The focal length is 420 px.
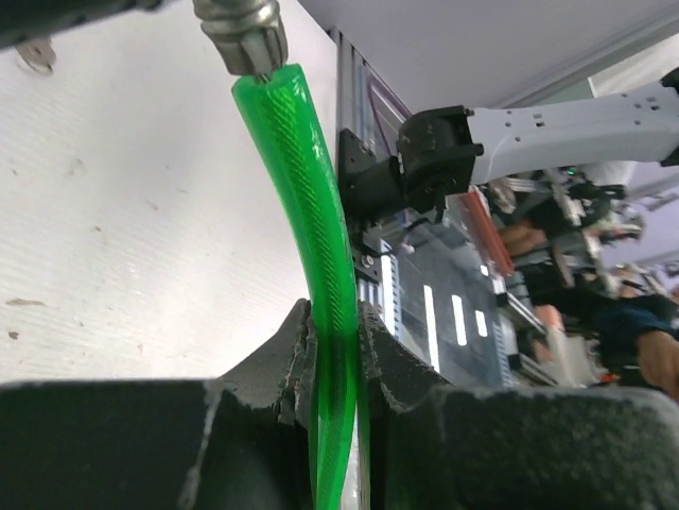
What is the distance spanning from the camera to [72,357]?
21.1 centimetres

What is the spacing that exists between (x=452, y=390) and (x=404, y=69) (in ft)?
2.438

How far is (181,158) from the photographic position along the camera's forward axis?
0.309 m

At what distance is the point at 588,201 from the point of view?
295.0cm

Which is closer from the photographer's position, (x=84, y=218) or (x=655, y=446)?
(x=655, y=446)

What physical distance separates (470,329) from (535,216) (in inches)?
108.25

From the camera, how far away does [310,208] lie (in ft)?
0.279

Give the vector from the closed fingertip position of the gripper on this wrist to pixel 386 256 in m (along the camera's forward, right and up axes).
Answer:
(0.360, 0.057, 0.021)

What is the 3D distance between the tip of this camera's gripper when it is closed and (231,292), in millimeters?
176

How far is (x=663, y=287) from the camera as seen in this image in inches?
133.75

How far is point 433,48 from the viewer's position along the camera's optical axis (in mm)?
666

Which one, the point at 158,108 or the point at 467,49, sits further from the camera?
the point at 467,49

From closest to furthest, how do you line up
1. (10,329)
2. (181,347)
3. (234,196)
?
(10,329)
(181,347)
(234,196)

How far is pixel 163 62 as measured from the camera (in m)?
0.325

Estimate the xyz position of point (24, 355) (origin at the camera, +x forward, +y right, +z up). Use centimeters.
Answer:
(19.6, -15.0, -4.6)

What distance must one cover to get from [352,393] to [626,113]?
407 mm

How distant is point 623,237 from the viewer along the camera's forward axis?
11.050 feet

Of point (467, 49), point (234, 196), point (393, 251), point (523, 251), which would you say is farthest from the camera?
point (523, 251)

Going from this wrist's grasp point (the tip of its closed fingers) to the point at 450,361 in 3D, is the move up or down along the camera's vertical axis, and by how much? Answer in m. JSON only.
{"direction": "down", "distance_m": 0.123}

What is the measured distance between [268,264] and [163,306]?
0.105 metres

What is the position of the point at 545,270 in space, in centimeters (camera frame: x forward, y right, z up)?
(339.5, 168.8, -9.1)

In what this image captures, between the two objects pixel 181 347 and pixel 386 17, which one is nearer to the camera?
pixel 181 347

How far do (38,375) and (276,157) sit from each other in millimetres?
194

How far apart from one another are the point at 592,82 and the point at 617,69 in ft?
0.143

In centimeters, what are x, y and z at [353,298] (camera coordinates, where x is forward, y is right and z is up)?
(10.7, 0.4, -1.0)

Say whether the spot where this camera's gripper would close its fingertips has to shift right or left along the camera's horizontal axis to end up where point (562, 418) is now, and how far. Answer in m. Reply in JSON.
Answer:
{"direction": "right", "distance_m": 0.017}

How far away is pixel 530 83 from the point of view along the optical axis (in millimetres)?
726
